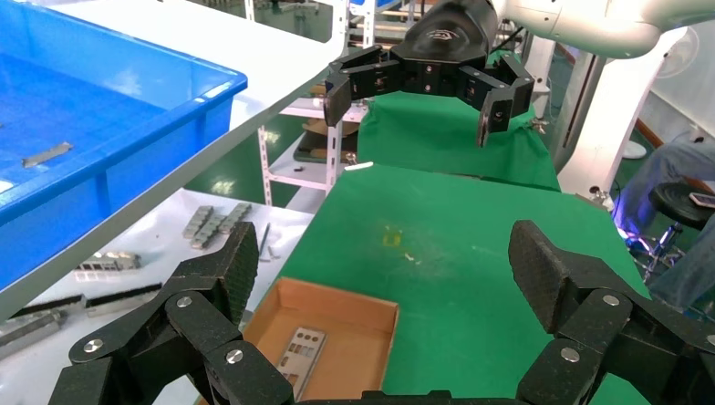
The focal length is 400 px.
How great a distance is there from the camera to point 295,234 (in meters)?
0.96

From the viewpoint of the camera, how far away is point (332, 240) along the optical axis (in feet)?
2.38

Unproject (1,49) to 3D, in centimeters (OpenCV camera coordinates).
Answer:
(-42.6, -18.3, 47.1)

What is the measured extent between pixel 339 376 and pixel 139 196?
0.34 metres

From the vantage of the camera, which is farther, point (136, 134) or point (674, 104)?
point (674, 104)

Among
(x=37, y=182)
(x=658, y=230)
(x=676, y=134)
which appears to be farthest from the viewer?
(x=676, y=134)

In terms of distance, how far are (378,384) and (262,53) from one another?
0.55 m

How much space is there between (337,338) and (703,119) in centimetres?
335.9

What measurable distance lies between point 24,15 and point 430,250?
0.65 m

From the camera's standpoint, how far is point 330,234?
73.8cm

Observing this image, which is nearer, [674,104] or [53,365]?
[53,365]

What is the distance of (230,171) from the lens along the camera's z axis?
2211 millimetres

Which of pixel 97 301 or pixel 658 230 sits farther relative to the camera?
pixel 658 230

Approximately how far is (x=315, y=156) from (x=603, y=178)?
1.39 metres

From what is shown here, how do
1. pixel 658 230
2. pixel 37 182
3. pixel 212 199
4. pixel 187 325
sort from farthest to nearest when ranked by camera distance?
1. pixel 658 230
2. pixel 212 199
3. pixel 37 182
4. pixel 187 325

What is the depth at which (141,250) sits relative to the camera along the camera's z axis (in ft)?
2.79

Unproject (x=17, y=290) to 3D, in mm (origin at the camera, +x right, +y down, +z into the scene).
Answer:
(-218, 57, 250)

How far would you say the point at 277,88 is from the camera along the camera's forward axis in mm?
578

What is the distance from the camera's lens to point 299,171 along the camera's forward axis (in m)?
1.86

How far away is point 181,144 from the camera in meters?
0.37

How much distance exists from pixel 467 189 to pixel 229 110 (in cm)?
62.9

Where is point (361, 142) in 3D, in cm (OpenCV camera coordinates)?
(1.4, -21.7, 144.7)

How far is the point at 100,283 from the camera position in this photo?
2.506ft
